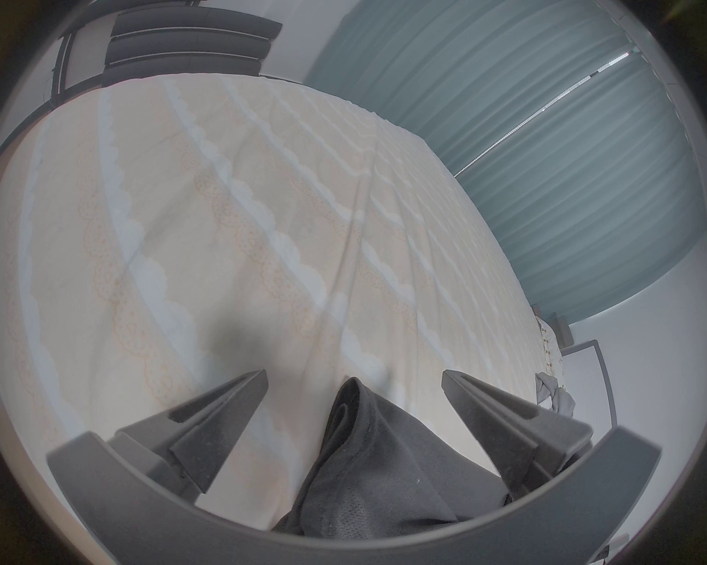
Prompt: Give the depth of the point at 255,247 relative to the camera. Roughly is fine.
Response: 4 inches or so.

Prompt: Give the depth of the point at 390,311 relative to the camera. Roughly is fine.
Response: 6 inches or so.

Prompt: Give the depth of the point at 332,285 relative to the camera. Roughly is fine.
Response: 5 inches or so.

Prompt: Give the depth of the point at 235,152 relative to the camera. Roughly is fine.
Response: 5 inches or so.

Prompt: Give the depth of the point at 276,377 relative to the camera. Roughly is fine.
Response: 3 inches or so.

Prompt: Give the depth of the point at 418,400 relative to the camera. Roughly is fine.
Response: 5 inches or so.

